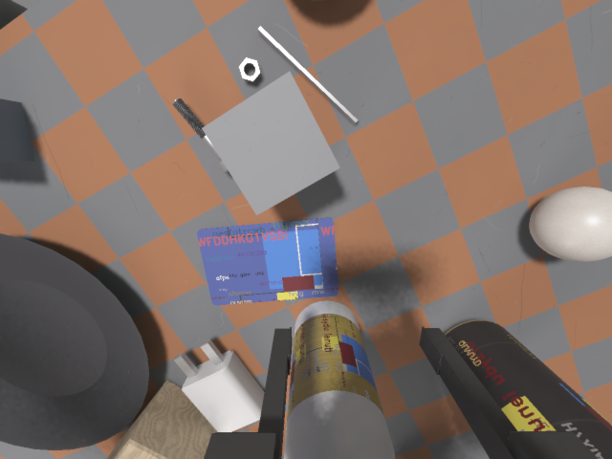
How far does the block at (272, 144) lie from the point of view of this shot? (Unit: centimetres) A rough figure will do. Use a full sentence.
The range from the camera to the block at (272, 144) is 11 cm.

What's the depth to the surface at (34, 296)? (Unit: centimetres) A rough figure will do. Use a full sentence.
In this image, the depth of the surface at (34, 296) is roughly 18 cm.

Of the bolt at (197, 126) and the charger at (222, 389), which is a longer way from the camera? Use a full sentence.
Between the bolt at (197, 126) and the charger at (222, 389), the one lying at greater depth is the charger.

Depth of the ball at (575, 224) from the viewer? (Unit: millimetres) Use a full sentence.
The camera sees the ball at (575, 224) at a depth of 127 mm.

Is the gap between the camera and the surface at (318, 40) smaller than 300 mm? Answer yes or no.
Yes.

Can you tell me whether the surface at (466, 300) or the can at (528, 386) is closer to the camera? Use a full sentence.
Measured from the camera, the closer of the surface at (466, 300) and the can at (528, 386) is the can at (528, 386).

